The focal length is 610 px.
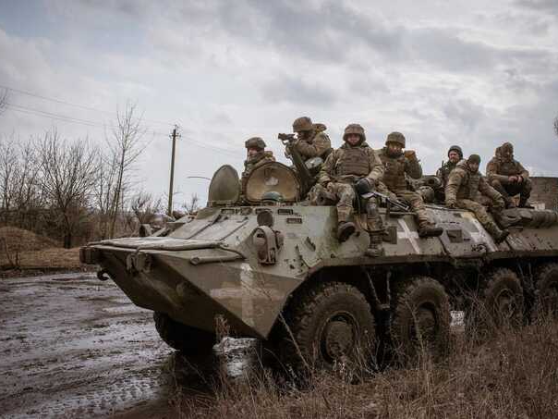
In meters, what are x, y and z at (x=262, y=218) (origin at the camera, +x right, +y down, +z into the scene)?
(-0.15, 0.08, 5.57)

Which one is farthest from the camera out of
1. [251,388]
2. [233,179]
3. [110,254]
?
[233,179]

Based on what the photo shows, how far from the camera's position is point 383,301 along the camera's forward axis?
6558 mm

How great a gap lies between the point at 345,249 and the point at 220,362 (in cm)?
216

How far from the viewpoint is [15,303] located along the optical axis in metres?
10.6

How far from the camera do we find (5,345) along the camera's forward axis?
7.36 meters

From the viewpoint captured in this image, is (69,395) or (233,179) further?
(233,179)

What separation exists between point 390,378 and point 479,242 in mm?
2901

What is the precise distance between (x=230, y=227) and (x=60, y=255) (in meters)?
13.3

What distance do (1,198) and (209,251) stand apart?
20.3 metres

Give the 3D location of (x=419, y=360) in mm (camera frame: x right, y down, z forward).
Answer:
(1301, 1391, 5613)

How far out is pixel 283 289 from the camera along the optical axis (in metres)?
5.27

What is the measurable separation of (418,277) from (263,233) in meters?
2.26

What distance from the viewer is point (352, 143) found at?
6868 mm

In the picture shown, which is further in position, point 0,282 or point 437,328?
point 0,282

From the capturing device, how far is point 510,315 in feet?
23.4

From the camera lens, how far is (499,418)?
3760 millimetres

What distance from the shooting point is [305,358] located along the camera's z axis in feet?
17.5

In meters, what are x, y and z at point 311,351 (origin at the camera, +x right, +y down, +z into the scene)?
(0.29, 1.25, 5.38)

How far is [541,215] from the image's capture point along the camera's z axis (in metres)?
8.80

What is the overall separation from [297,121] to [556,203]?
30198 millimetres

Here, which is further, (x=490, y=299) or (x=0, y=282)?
(x=0, y=282)

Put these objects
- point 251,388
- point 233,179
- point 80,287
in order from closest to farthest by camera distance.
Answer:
point 251,388
point 233,179
point 80,287
